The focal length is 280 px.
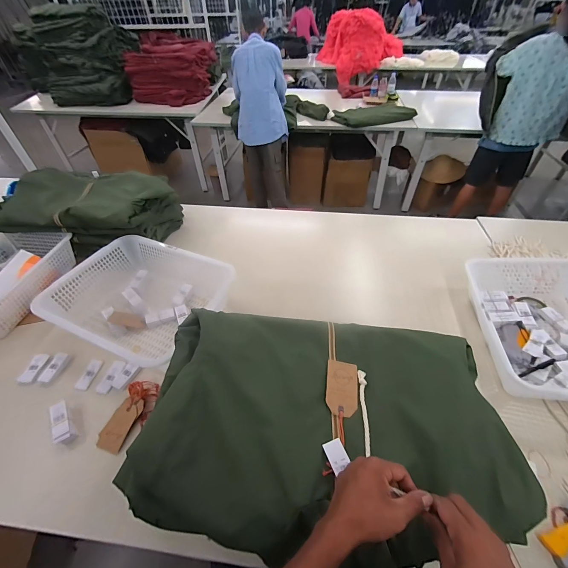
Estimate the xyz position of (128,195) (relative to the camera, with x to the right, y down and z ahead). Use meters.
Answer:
(-0.535, -0.306, 0.972)

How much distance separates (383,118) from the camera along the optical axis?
7.007ft

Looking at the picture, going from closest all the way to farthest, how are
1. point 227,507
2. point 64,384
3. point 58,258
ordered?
point 227,507 < point 64,384 < point 58,258

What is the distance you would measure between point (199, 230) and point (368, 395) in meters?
0.93

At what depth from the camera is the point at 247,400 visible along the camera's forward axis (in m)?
0.47

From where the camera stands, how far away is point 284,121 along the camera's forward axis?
2.08 metres

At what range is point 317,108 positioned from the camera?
7.169 ft

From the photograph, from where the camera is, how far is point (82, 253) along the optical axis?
105.4 cm

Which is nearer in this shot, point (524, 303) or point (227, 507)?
point (227, 507)

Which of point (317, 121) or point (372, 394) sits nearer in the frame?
point (372, 394)

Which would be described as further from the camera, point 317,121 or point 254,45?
point 317,121

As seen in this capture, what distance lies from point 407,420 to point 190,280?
0.74 meters

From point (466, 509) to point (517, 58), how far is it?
7.743 ft

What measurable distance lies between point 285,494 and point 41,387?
0.70 meters

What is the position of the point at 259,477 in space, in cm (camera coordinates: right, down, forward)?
(-3.7, 29.0, 42.4)

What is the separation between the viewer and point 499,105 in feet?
5.97

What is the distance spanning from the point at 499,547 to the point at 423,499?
0.08 m

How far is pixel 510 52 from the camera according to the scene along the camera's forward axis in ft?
5.49

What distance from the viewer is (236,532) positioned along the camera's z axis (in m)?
0.39

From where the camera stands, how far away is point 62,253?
98.1 cm

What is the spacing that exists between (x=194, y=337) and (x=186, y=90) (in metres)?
2.43

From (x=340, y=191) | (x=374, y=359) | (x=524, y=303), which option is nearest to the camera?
(x=374, y=359)

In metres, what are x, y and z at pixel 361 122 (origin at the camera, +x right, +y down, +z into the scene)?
(0.592, -1.230, 2.148)
